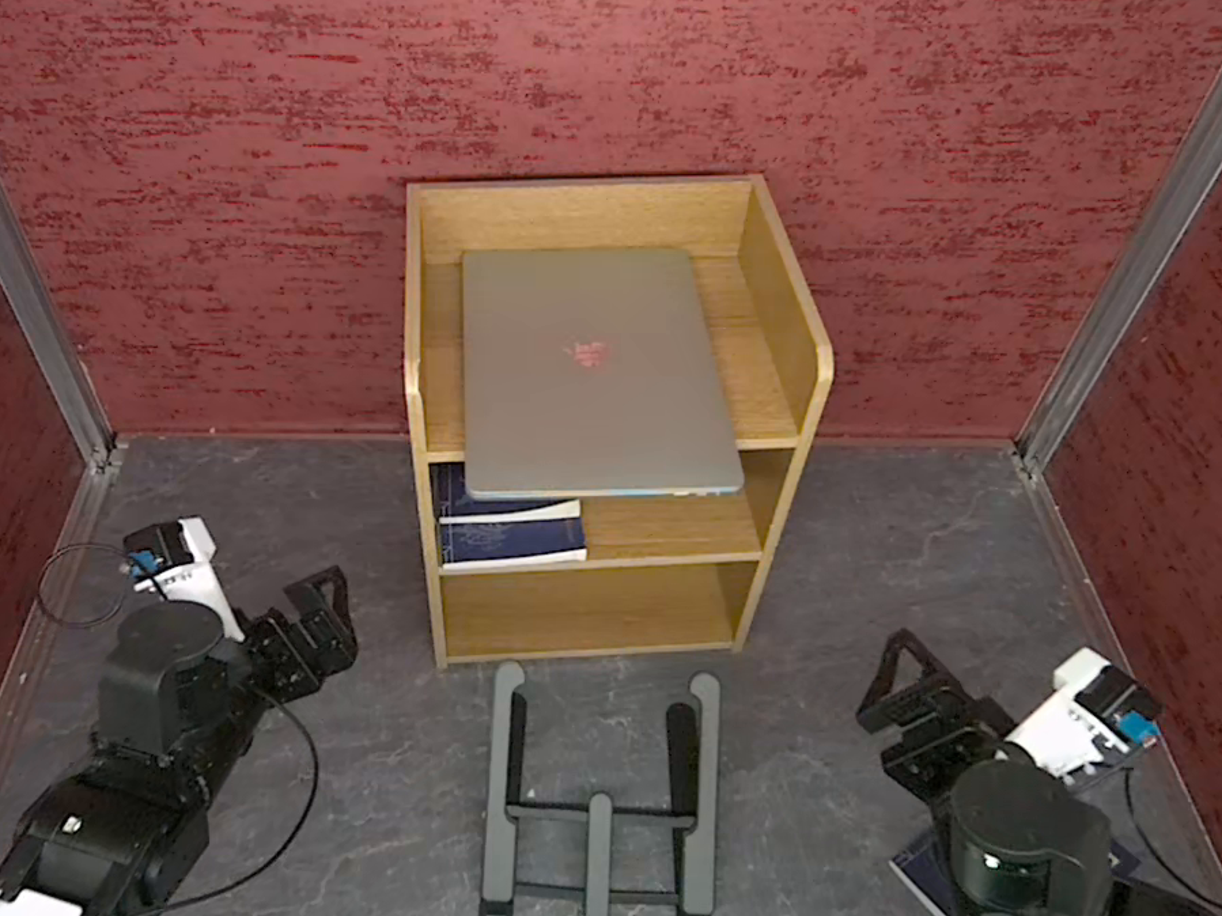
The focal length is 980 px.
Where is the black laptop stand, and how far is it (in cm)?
(601, 855), 86.2 cm
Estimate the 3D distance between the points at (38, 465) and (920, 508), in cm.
104.1
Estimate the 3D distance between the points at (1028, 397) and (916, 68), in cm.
48.9
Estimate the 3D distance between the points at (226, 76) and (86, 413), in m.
0.482
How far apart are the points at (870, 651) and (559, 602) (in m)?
0.336
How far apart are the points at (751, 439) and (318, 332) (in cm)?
57.3
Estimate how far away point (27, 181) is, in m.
0.997
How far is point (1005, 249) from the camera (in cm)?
105.7
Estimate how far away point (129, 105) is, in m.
0.938
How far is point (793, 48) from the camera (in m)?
0.887
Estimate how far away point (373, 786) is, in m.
0.941
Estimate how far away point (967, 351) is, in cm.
116.4
